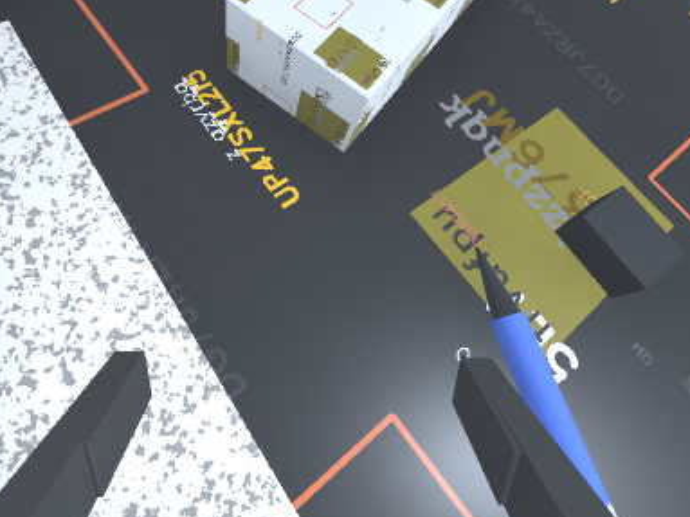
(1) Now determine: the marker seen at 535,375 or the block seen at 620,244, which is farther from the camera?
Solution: block
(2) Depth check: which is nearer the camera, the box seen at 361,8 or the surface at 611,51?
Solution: box seen at 361,8
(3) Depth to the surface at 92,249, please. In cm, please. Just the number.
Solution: 16.8
